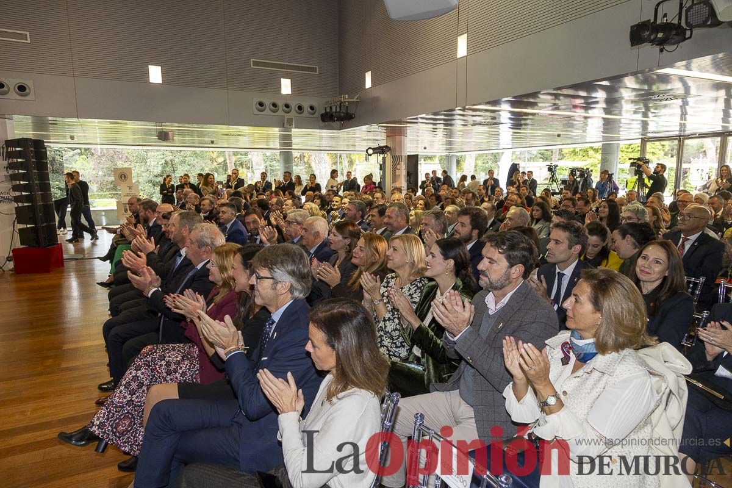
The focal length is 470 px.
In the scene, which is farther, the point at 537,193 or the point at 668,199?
the point at 537,193

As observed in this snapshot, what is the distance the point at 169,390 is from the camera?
2.43 metres

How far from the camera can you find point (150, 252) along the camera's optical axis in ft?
13.9

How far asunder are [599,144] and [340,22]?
10.4m

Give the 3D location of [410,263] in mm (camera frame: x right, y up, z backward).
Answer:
(294, -132, -3102)

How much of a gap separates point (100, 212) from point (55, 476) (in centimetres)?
1545

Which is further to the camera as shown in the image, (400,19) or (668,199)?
(668,199)

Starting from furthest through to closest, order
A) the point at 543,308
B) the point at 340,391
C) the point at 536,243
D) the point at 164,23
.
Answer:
the point at 164,23
the point at 536,243
the point at 543,308
the point at 340,391

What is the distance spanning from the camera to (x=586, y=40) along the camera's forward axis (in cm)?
643

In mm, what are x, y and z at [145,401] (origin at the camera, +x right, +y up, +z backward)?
(-1188, -846, -2510)

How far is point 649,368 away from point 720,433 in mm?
961

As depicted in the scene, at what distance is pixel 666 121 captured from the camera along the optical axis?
10.4 metres

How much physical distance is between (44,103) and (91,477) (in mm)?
9924

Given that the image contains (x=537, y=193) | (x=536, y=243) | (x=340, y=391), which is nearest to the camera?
(x=340, y=391)

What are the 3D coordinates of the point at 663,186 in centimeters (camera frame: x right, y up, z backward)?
(618, 120, -967)

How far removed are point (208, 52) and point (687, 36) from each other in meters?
10.4

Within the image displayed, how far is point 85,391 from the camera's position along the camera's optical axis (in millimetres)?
3699

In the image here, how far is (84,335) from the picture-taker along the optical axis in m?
5.04

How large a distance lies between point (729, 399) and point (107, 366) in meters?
4.53

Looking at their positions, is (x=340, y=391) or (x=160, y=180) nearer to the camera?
(x=340, y=391)

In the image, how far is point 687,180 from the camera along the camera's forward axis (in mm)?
12820

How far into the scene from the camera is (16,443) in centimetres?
300

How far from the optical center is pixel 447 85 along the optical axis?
922cm
